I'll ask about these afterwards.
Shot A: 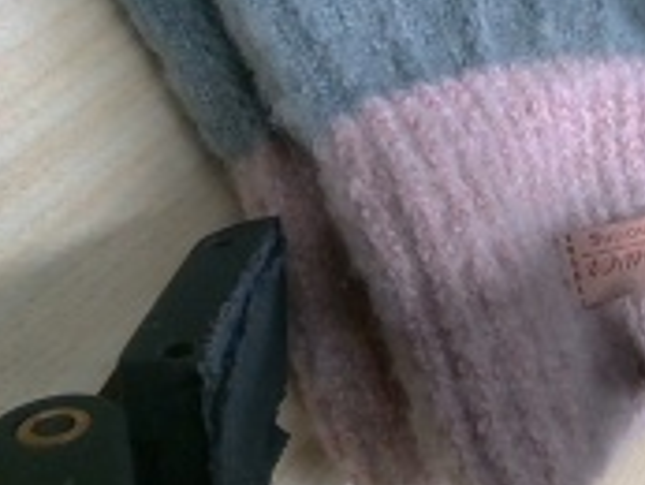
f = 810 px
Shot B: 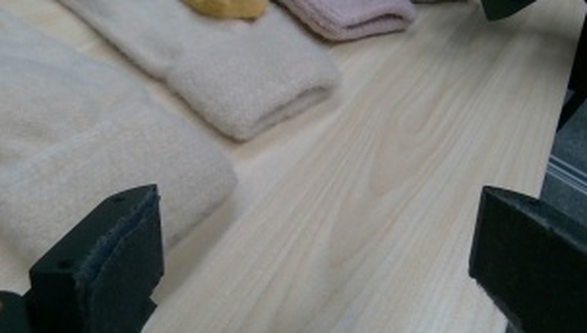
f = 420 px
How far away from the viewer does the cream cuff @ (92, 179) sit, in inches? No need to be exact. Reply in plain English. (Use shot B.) I'd estimate 5 inches.
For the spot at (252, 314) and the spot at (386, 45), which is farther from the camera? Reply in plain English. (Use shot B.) The spot at (386, 45) is the more distant one.
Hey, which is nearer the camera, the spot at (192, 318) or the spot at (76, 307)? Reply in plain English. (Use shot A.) That's the spot at (192, 318).
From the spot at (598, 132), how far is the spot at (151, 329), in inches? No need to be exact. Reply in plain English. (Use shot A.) Roughly 3 inches in a straight line.
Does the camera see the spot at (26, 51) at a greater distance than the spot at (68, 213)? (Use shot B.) Yes
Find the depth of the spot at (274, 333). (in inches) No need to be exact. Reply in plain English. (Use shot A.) Estimated at 3 inches.
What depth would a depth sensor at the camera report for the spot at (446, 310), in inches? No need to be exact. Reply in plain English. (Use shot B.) Its depth is about 6 inches.
